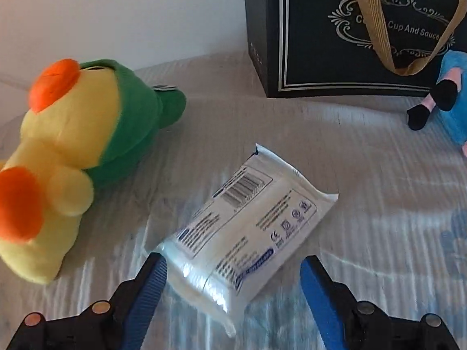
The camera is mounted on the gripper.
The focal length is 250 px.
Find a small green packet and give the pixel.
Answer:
No small green packet in this image.
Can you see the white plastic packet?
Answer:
Yes.
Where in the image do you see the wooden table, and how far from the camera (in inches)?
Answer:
Wooden table not visible.
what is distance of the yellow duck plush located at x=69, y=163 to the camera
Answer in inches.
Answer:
About 5.0 inches.
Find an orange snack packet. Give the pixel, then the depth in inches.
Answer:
Not in view.
